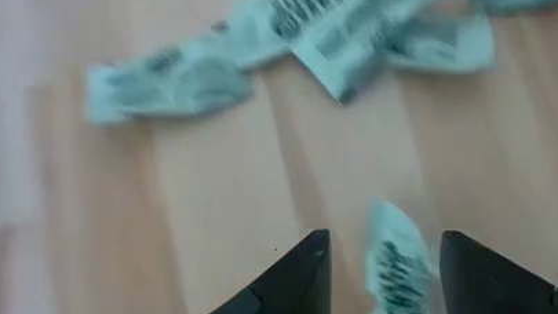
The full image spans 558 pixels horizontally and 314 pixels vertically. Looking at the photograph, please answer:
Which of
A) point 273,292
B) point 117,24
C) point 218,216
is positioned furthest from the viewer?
point 117,24

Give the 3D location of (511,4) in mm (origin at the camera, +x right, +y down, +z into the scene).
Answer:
(84, -55, 151)

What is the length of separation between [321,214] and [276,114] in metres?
0.039

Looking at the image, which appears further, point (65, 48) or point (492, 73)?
point (65, 48)

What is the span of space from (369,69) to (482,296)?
96 mm

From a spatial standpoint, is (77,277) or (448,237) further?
(77,277)

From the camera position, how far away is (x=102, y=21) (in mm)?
181

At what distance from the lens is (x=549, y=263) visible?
136 mm

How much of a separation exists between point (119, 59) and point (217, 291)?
92 millimetres

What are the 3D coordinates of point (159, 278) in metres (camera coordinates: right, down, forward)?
(-0.040, 0.041, 0.157)

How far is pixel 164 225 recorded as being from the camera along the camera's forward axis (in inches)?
6.31

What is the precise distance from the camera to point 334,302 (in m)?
0.146

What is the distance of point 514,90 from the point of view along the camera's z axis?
5.89 inches

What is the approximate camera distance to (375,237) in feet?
0.480

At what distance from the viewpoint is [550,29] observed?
0.152 m

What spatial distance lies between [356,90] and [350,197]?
3.8 centimetres

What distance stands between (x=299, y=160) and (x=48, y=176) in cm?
8.9

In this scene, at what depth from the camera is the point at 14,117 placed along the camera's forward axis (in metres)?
0.178

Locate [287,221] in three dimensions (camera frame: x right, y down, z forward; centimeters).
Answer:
(0.3, 2.2, 15.4)

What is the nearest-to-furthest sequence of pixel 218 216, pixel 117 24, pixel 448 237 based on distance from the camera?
pixel 448 237, pixel 218 216, pixel 117 24

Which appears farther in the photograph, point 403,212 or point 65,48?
point 65,48

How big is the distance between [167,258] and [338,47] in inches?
3.63

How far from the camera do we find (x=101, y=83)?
6.73 inches
